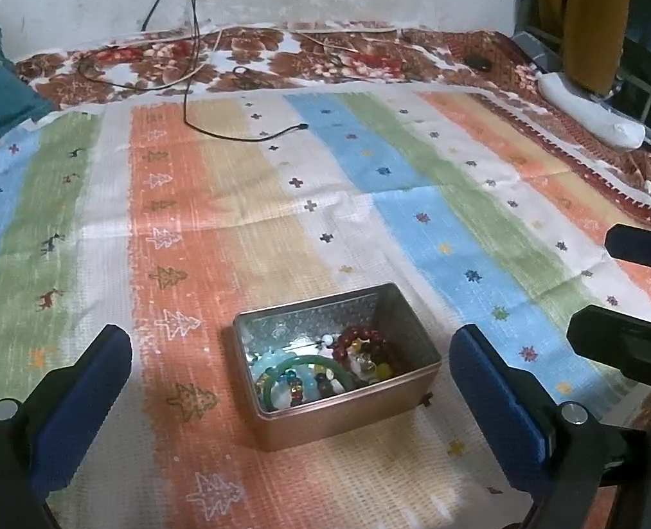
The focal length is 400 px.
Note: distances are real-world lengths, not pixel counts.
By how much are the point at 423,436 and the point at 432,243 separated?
255 millimetres

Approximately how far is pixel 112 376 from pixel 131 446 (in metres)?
0.207

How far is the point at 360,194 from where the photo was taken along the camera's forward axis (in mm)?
537

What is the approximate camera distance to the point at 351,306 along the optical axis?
0.337m

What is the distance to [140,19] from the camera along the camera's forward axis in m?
0.838

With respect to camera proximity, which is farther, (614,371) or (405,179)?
(405,179)

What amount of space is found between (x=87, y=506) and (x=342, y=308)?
26.1 centimetres

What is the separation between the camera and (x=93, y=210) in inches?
17.36

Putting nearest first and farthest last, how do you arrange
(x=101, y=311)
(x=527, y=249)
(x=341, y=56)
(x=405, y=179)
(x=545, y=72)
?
(x=101, y=311)
(x=527, y=249)
(x=405, y=179)
(x=341, y=56)
(x=545, y=72)

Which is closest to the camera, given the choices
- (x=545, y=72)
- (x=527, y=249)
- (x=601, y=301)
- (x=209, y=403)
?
(x=209, y=403)

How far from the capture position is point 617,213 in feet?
1.976

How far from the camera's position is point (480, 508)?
0.779ft

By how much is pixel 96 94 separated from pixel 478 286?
842 millimetres

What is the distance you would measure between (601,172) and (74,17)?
4.558 ft

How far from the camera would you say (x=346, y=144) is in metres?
0.639

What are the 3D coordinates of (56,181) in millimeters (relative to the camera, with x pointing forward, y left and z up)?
(479, 399, 114)

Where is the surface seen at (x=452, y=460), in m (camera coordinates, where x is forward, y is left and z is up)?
(0.274, -0.102, -0.156)

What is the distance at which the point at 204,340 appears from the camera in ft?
1.111

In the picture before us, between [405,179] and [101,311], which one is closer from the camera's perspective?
[101,311]

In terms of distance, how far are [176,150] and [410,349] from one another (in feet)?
1.534

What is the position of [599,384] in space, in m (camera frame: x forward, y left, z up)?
(0.331, -0.291, -0.134)

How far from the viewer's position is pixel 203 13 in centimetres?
89.4

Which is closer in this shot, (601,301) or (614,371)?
(614,371)
